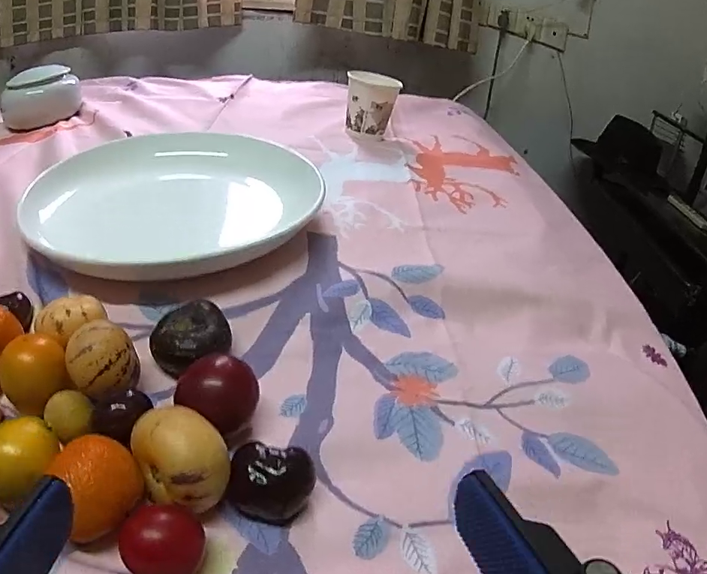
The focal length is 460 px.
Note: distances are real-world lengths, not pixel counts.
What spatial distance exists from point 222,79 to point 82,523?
810 mm

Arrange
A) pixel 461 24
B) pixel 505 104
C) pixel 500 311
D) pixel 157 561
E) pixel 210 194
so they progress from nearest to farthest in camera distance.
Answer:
pixel 157 561 < pixel 500 311 < pixel 210 194 < pixel 461 24 < pixel 505 104

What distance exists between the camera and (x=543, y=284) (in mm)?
347

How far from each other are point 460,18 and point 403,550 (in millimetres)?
1203

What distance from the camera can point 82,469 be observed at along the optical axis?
0.14m

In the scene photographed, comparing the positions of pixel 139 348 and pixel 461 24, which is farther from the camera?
pixel 461 24

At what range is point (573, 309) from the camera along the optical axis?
1.085 feet

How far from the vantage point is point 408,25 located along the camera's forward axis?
1.00 m

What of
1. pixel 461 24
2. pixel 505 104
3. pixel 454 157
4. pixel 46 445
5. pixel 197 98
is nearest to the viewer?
pixel 46 445

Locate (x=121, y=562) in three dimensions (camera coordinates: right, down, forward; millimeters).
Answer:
(-87, 106, 138)

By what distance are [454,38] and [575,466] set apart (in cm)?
112.5

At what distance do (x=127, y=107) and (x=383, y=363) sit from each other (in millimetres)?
606

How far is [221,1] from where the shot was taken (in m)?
1.03

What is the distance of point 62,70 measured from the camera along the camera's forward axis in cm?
56.2

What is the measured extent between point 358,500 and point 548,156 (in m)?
1.41

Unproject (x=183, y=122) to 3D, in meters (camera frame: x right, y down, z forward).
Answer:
(-0.226, -0.236, 0.586)

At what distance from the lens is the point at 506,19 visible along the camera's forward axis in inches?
44.41

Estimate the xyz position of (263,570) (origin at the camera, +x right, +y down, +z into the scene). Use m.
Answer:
(-0.031, 0.110, 0.153)

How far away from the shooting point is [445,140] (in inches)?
24.07

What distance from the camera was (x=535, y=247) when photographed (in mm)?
396

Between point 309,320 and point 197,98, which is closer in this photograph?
point 309,320

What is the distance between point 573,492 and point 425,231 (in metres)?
0.25
